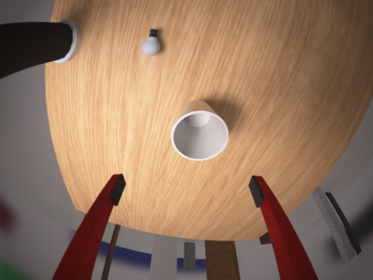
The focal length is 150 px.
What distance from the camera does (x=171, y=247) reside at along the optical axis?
4.495 feet

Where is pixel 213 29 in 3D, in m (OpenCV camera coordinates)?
(0.044, -0.179, 0.201)

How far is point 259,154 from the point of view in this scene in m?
0.33

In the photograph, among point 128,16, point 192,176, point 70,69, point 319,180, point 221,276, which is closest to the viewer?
point 128,16

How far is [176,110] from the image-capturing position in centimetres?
27.9

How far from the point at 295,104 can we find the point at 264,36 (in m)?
0.16

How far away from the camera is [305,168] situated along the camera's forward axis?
14.38 inches

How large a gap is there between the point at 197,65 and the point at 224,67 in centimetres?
4.8

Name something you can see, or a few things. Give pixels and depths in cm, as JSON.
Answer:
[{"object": "cup", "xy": [199, 132], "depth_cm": 28.0}, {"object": "bulb", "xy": [151, 43], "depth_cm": 19.2}]

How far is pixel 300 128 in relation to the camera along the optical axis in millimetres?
294

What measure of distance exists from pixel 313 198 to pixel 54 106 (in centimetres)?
263.8

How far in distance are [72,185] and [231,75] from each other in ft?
1.89

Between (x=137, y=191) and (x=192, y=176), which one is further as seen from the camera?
(x=137, y=191)

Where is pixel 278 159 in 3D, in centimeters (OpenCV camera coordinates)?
(23.7, 5.1, 34.3)

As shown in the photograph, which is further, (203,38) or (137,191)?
(137,191)

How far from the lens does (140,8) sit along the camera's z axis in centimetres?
17.8

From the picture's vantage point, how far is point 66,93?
251 millimetres

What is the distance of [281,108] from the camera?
0.890 feet
